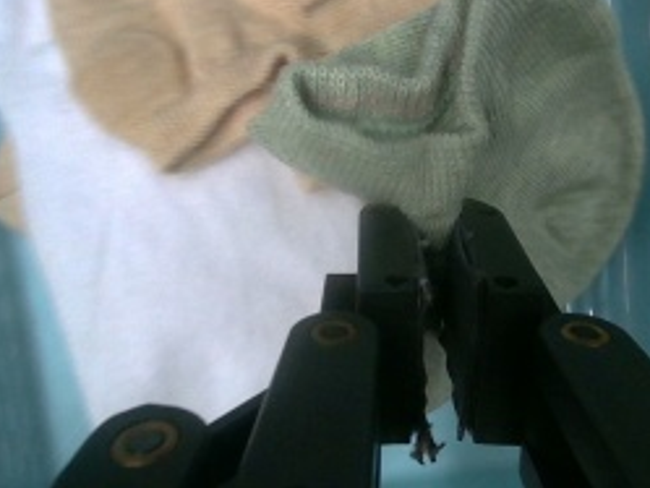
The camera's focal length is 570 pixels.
The distance between the camera and pixel [210, 163] comes out to 135 mm.
Straight-line distance, pixel [69, 139] to pixel [210, 163]: 33 mm.
The distance from the camera to pixel [249, 317] is 142 mm.
